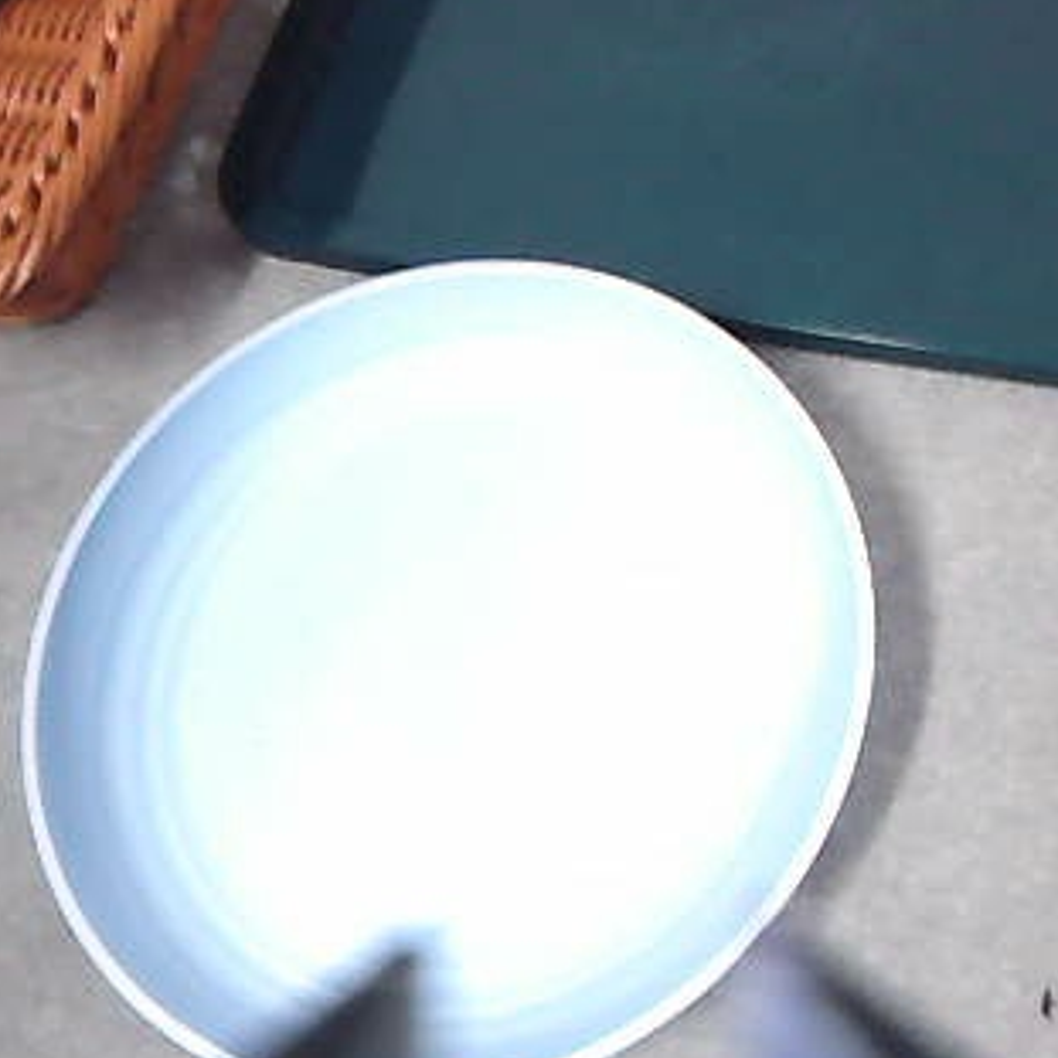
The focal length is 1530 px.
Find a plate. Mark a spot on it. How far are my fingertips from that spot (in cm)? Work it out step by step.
Where the fingertips would meet: at (611, 1033), depth ≈ 12.3 cm
Plate: at (454, 637), depth ≈ 36.8 cm
Forward = object depth - fingertip depth = 36.8 - 12.3 = 24.5 cm
Right of the fingertips ≈ -3.6 cm
Down from the fingertips ≈ -3.6 cm
Distance = sqrt(forward^2 + right^2 + down^2) = sqrt(24.5^2 + (-3.6)^2 + (-3.6)^2) = 25.0 cm
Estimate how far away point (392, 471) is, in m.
0.39
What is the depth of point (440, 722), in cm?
36.2
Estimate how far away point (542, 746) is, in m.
0.35
